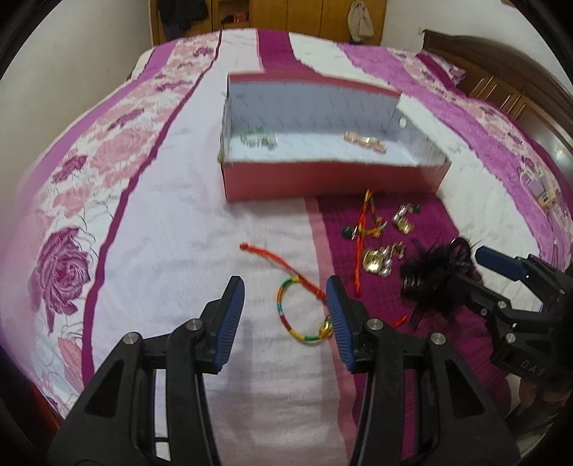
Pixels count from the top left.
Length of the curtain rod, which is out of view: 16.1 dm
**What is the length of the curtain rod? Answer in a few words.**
16.1 dm

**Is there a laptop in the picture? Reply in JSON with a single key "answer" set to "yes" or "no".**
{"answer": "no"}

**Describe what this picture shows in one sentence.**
A black gripper reaches over a patterned cloth where colourful cords and small shiny pieces lie near an open red and white box.

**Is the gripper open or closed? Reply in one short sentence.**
The gripper is open.

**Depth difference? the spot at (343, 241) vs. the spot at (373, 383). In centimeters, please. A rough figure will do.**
Roughly 13cm.

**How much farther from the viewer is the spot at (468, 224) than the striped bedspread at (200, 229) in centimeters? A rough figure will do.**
I'd say 3cm.

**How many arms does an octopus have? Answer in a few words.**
Eight arms

